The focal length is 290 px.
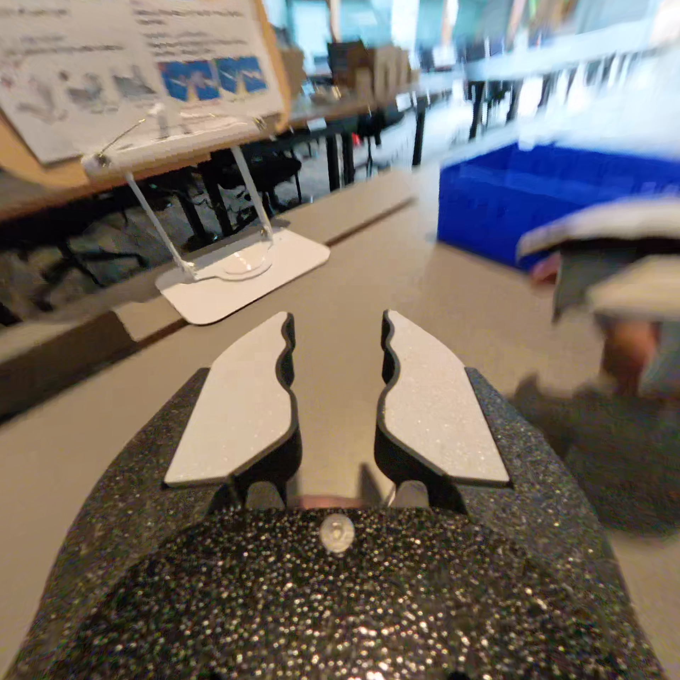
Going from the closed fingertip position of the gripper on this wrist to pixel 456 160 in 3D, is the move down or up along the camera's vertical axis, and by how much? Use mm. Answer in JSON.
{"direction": "up", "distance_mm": 235}

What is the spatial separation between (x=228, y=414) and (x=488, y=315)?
31.5 cm

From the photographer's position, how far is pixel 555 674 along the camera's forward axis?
0.04 m

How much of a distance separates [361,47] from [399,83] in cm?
39.1

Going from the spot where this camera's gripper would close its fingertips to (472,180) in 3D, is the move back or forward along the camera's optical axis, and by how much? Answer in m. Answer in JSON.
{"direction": "forward", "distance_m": 0.217}

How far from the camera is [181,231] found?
2.45m

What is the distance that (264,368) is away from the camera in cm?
9.3

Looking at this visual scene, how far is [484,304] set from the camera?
33.3 cm

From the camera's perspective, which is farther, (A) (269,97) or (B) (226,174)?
(B) (226,174)

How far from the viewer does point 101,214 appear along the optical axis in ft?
4.54

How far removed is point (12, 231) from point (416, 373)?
195.2 centimetres

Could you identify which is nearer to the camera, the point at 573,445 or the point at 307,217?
the point at 573,445

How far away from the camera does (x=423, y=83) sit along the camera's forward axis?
2.45 m

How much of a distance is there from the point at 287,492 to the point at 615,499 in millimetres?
219

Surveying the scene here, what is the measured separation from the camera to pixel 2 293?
1.96m

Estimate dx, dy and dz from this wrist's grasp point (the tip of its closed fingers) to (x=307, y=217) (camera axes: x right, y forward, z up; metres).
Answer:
(-0.062, 0.400, 0.223)

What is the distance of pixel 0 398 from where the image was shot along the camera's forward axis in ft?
0.95

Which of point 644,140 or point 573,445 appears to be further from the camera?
point 644,140

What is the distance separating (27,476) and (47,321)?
9.28 inches

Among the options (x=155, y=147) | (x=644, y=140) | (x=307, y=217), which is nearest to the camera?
(x=155, y=147)

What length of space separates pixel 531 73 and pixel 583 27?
265.6 centimetres

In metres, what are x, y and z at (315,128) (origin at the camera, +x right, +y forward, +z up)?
(-0.156, 1.784, 1.323)

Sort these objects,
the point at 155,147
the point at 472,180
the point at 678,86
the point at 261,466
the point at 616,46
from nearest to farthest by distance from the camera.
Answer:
the point at 261,466 → the point at 155,147 → the point at 472,180 → the point at 678,86 → the point at 616,46

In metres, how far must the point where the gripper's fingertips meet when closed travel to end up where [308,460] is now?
0.13

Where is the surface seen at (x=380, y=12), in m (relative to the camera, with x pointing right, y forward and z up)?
(0.703, 4.948, 5.685)

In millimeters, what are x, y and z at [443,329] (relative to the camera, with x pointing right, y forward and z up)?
(112, 309, 12)

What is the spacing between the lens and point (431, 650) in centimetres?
3.8
